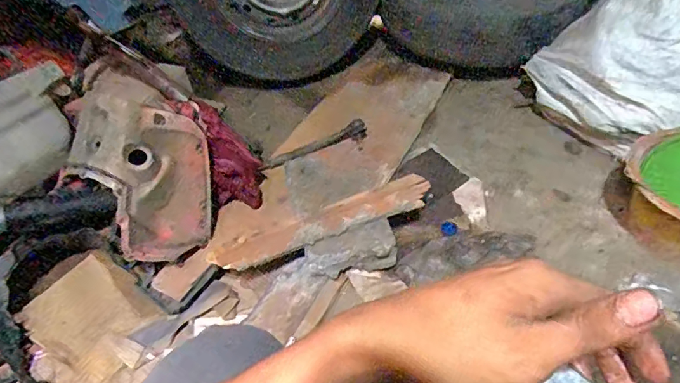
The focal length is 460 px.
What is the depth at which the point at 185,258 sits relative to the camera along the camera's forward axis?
0.864 metres

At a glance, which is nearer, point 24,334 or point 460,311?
point 460,311

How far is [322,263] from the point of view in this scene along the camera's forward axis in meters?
0.809

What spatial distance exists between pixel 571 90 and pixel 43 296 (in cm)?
109.6

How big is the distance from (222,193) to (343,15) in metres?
0.611

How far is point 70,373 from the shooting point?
75.6cm

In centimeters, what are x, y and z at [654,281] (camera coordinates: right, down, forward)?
(55.7, 15.9, 81.4)

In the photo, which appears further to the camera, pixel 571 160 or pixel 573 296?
pixel 571 160

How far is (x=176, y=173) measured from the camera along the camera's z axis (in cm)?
87.0

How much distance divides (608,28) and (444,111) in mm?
383

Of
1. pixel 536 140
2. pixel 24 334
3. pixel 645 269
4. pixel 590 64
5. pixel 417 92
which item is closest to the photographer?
pixel 24 334

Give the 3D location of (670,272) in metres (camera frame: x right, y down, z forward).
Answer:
(0.595, 0.145, 0.827)

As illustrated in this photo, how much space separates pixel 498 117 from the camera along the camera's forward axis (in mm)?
1146

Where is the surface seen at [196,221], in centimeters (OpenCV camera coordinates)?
(-27.5, 5.8, 88.0)

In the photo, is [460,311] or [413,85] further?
[413,85]

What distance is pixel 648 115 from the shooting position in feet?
2.941

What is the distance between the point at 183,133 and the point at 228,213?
18.0 cm

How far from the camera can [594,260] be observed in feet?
2.849

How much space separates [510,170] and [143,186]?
2.513 feet

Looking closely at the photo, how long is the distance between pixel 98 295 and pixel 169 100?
0.386 m

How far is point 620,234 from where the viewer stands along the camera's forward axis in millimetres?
884

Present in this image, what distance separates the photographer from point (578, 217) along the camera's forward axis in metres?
0.930

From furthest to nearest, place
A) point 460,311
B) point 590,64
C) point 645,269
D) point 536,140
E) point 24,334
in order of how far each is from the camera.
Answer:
point 536,140 → point 590,64 → point 645,269 → point 24,334 → point 460,311
